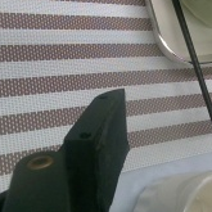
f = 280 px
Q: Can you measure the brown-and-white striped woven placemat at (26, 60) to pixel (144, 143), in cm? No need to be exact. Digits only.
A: 10
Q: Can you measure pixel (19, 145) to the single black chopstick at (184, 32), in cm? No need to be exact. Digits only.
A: 14
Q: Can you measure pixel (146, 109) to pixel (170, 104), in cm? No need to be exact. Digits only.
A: 2
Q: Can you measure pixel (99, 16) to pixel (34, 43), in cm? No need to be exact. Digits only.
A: 5
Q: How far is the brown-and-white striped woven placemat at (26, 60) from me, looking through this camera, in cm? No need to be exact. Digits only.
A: 19
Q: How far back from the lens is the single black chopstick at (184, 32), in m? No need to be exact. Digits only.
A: 0.20
